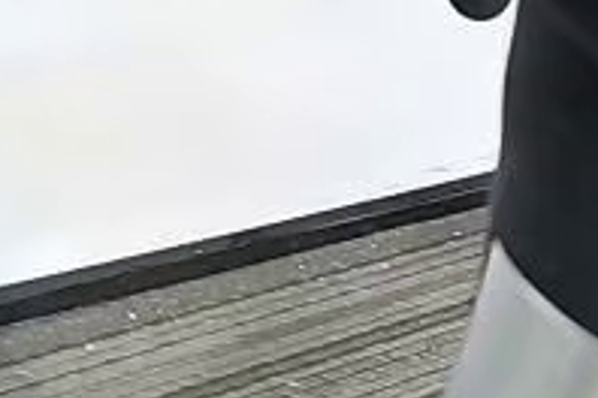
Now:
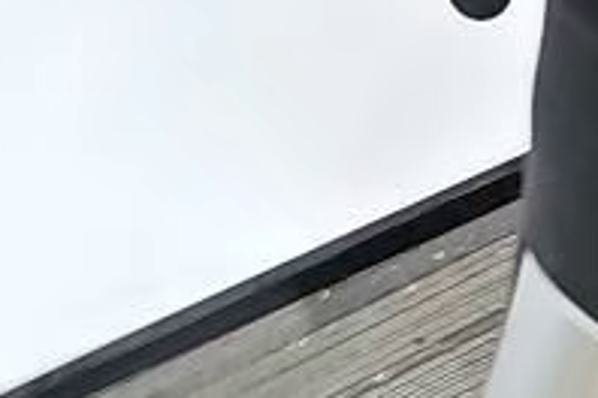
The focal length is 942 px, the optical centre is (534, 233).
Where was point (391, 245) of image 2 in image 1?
[75, 296]
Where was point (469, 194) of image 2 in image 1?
[181, 257]
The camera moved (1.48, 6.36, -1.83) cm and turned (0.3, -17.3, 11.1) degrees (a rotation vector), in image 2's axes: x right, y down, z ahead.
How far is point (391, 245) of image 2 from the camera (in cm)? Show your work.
Same point in image 1: (75, 296)
Lens distortion: small
Corrected for the turn = (75, 296) rotated by (-0.3, 17.3, -11.1) degrees = (407, 349)
Parallax in y = 349 - 245 = 104 px
Pixels from centre = 349 - 233 = 116 px
Depth = (focal length * move down - pixels from centre * move ahead) / parallax = (942 * 6.36 - 116 * (-1.83)) / 104 = (5991.12 - (-212.28)) / 104 = 6203.4 / 104 = 59.6 cm
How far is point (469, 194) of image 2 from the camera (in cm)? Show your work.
Same point in image 1: (181, 257)
Lens distortion: small
Corrected for the turn = (181, 257) rotated by (-0.3, 17.3, -11.1) degrees = (490, 297)
Parallax in y = 297 - 194 = 103 px
Pixels from centre = 297 - 233 = 64 px
Depth = (focal length * move down - pixels from centre * move ahead) / parallax = (942 * 6.36 - 64 * (-1.83)) / 103 = (5991.12 - (-117.12)) / 103 = 6108.24 / 103 = 59.3 cm
